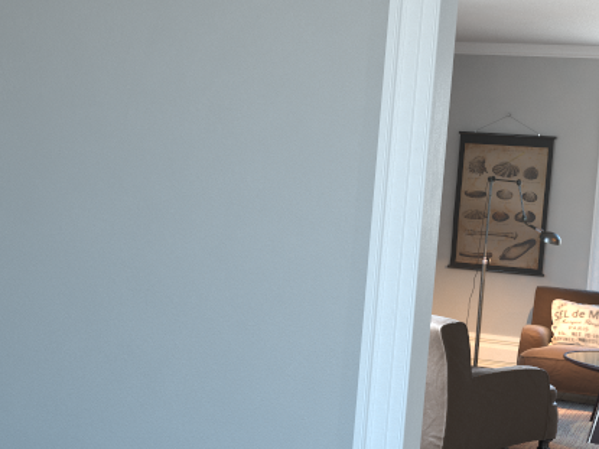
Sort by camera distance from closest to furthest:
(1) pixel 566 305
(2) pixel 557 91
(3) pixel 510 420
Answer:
(3) pixel 510 420 → (1) pixel 566 305 → (2) pixel 557 91

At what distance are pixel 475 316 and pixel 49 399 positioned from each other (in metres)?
7.22

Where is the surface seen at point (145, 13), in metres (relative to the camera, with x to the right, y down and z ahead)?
(-0.45, -0.62, 3.75)

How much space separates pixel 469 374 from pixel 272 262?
11.0 ft

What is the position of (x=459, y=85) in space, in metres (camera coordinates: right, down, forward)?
(1.32, -1.15, 10.76)

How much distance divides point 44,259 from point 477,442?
141 inches

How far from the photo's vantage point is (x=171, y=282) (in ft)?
12.2

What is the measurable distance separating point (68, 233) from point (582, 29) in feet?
21.2

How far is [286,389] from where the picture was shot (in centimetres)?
361

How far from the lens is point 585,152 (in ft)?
34.3

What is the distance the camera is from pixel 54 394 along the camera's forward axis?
3841 millimetres

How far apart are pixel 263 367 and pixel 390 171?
26.2 inches

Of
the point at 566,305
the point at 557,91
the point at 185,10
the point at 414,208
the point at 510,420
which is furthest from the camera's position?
the point at 557,91

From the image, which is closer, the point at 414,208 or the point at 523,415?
the point at 414,208

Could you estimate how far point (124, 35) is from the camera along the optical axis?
148 inches

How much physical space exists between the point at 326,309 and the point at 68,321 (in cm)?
81

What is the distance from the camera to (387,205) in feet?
11.5

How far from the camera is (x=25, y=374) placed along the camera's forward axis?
3.87m

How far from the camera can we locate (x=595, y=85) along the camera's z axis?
1043cm

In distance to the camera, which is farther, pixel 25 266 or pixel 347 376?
pixel 25 266

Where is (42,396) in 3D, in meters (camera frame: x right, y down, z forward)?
(-0.78, 0.52, 3.86)

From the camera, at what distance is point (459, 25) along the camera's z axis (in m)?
9.71

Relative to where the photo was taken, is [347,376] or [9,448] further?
[9,448]
